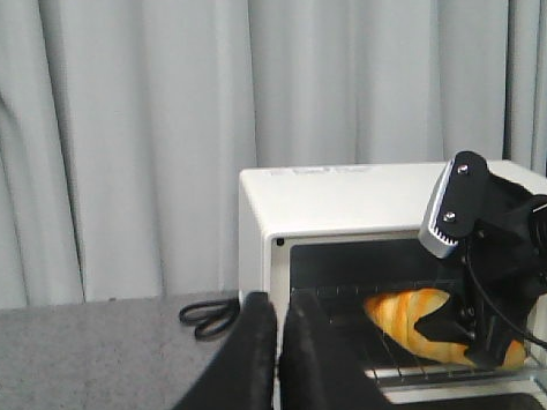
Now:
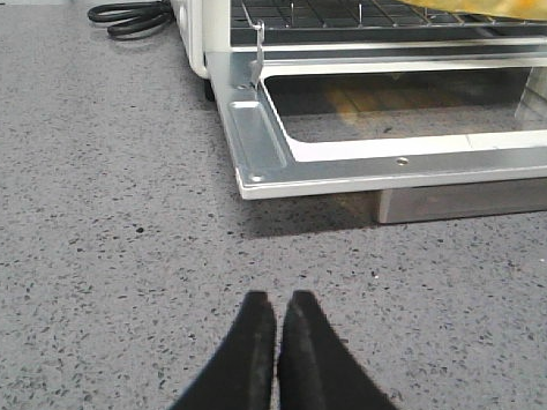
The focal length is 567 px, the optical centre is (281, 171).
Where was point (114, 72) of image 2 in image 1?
hidden
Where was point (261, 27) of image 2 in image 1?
hidden
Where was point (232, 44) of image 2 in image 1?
hidden
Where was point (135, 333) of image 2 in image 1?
out of view
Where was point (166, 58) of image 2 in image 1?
hidden
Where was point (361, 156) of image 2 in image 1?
out of view
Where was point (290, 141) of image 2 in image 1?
out of view
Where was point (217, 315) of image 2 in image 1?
out of view
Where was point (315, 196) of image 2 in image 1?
out of view
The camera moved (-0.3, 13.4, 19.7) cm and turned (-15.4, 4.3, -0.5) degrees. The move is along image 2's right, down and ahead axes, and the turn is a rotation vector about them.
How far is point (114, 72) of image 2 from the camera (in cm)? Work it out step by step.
Same point in image 1: hidden, so can't triangulate
Depth by eye ≈ 46.4 cm
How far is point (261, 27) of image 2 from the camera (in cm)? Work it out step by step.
Same point in image 1: hidden, so can't triangulate
Depth by eye ≈ 33.7 cm
